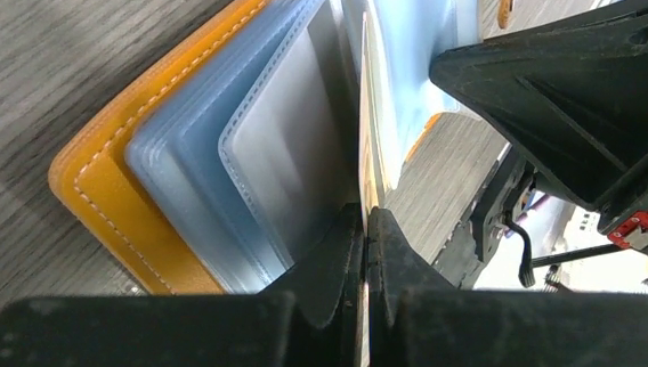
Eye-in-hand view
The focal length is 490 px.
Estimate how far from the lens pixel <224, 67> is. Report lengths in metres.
0.103m
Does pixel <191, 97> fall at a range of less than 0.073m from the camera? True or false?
false
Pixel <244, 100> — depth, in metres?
0.103m
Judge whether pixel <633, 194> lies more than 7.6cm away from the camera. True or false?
true
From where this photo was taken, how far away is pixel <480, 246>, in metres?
0.350m
